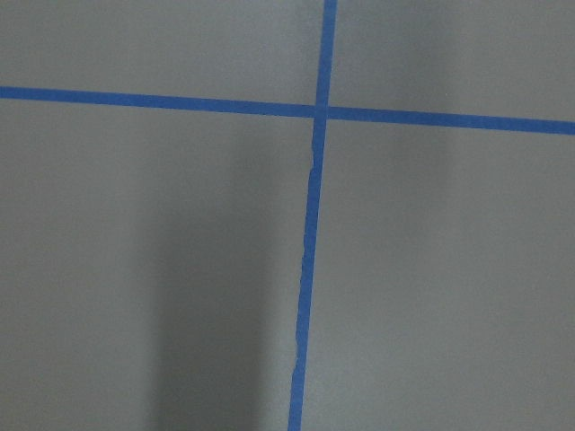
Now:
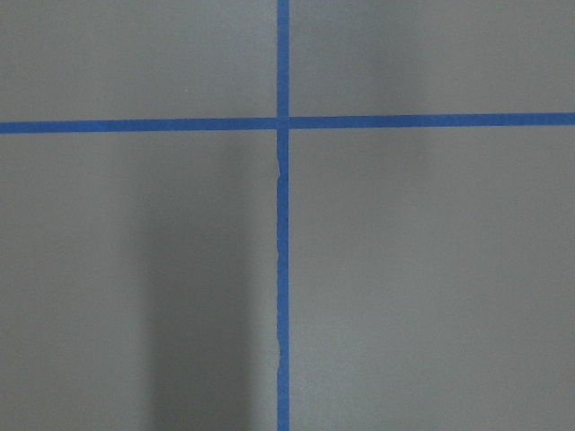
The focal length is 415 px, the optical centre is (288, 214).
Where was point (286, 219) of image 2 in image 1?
[315, 213]
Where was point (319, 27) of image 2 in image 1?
[368, 14]
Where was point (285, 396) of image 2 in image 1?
[298, 399]
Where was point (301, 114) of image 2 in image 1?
[340, 104]
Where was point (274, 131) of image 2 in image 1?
[311, 120]
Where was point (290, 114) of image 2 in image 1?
[329, 103]
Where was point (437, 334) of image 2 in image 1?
[466, 348]
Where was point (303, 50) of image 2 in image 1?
[349, 37]
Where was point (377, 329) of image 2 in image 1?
[402, 337]
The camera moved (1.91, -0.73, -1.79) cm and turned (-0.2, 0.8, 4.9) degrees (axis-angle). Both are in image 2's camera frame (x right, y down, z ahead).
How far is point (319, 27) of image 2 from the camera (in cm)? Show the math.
Same point in image 1: (368, 14)
Lens distortion: small
Corrected for the turn = (368, 14) rotated by (0.2, -0.8, -4.9) degrees = (345, 7)
Disparity in x = 345 - 319 = 26 px
Pixels from centre = 345 - 288 = 57 px
Depth = (focal length * move right - pixels from centre * move ahead) / disparity = (415 * 1.91 - 57 * (-1.79)) / 26 = (792.65 - (-102.03)) / 26 = 894.68 / 26 = 34.4 cm
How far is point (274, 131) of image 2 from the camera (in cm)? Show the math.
Same point in image 1: (311, 120)
Lens distortion: small
Corrected for the turn = (311, 120) rotated by (0.2, -0.8, -4.9) degrees = (297, 117)
Disparity in x = 297 - 274 = 23 px
Pixels from centre = 297 - 288 = 9 px
Depth = (focal length * move right - pixels from centre * move ahead) / disparity = (415 * 1.91 - 9 * (-1.79)) / 23 = (792.65 - (-16.11)) / 23 = 808.76 / 23 = 35.2 cm
